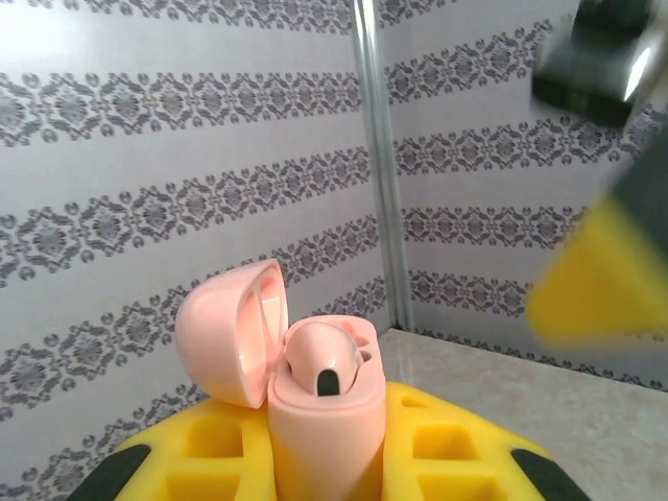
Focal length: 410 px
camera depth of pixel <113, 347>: 493 mm
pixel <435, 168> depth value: 754 mm
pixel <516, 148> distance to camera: 648 mm
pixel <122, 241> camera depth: 494 mm
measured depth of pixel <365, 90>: 777 mm
